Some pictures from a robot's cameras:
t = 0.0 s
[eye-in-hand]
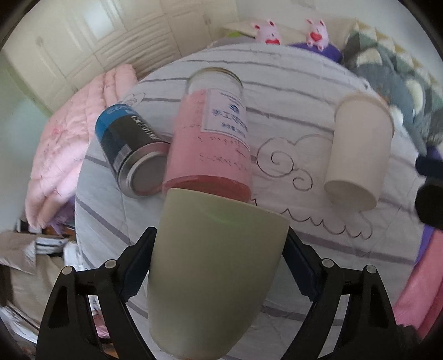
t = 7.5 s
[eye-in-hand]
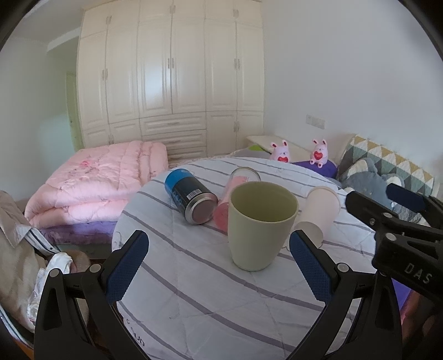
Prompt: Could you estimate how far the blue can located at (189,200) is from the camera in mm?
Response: 264 mm

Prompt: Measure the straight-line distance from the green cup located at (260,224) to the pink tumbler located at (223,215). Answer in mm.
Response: 103 mm

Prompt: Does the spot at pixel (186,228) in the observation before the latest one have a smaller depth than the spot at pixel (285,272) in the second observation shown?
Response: Yes

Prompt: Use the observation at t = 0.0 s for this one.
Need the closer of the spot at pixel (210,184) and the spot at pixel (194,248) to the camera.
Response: The spot at pixel (194,248)

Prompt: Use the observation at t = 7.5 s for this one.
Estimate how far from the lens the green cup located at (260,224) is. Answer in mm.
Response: 149 mm

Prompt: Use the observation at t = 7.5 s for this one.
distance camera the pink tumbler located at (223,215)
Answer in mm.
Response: 247 mm

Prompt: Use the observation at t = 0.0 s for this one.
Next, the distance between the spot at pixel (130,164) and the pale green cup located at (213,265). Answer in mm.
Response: 103 mm

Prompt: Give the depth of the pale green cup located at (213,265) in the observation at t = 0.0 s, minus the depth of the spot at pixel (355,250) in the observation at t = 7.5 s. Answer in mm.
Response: -135 mm

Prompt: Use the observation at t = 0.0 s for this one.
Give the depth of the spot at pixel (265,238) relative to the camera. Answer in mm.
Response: 74 mm

